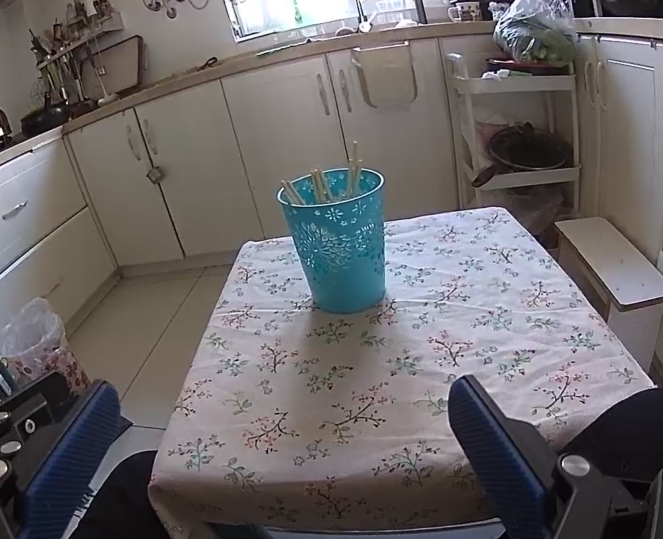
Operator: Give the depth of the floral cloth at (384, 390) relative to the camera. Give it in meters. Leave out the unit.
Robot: 0.400
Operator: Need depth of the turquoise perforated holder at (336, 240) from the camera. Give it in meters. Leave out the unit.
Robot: 0.469
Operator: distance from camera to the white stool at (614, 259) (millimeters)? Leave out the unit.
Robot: 765
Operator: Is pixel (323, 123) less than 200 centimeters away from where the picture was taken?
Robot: yes
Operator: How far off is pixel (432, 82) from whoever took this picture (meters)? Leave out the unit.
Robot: 1.189
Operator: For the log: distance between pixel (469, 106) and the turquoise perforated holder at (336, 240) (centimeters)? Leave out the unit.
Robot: 76.3
